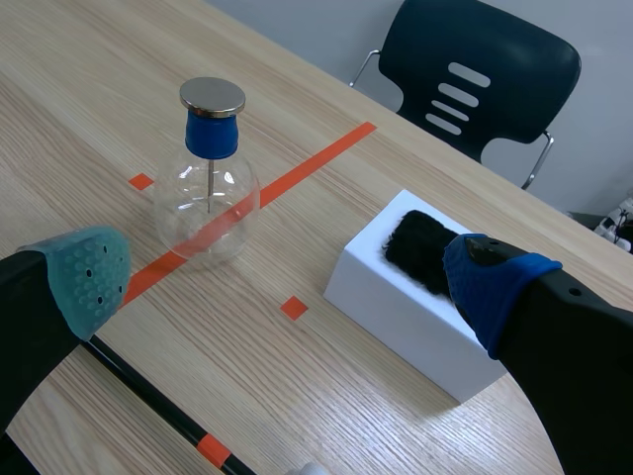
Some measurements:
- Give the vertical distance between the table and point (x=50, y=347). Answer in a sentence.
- It's 225 millimetres up.
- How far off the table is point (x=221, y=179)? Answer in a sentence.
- Its height is 93 millimetres.
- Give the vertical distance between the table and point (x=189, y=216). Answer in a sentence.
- It's 67 millimetres up.
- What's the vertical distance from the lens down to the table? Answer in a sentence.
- The camera is at 316 millimetres.
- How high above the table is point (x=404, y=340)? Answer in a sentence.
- Its height is 26 millimetres.
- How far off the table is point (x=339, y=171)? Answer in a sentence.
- Its height is 0 millimetres.
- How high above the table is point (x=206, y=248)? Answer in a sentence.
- Its height is 31 millimetres.
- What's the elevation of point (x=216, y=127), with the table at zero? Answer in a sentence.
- It's 138 millimetres up.
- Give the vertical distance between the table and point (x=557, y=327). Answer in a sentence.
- Its height is 260 millimetres.
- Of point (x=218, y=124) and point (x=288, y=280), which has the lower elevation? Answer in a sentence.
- It's point (x=288, y=280).
